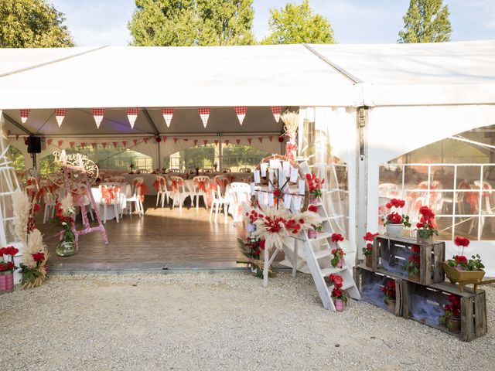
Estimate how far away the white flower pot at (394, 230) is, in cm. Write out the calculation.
Opposite edges: (385, 229), (404, 229)
Real size ≈ 17.5 cm
Size in the image = 404 − 385 = 19 px
Focal length ≈ 380 px
Depth = focal length × real size ÷ size in the image = 380 × 17.5 ÷ 19 = 350.0 cm
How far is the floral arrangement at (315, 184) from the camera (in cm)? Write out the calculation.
Opposite edges: (310, 172), (316, 198)
Real size ≈ 26.6 cm
Size in the image = √((316 − 310)² + (198 − 172)²) = 27 px
Depth = focal length × real size ÷ size in the image = 380 × 26.6 ÷ 27 = 374.4 cm
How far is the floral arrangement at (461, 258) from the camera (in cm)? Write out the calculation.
Opposite edges: (446, 260), (482, 261)
Real size ≈ 29.1 cm
Size in the image = √((482 − 446)² + (261 − 260)²) = 36 px
Depth = focal length × real size ÷ size in the image = 380 × 29.1 ÷ 36 = 307.2 cm
